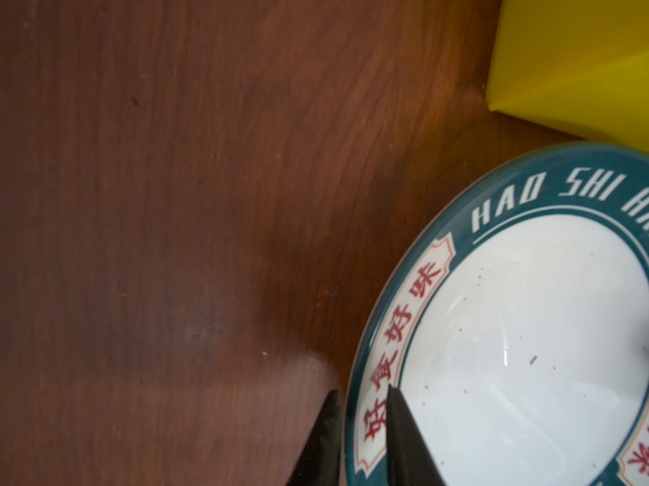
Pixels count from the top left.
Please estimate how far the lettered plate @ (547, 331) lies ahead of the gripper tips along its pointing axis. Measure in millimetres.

The lettered plate @ (547, 331): 45 mm.

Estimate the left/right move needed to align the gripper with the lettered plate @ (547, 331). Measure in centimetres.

Just about 9.0 cm right.

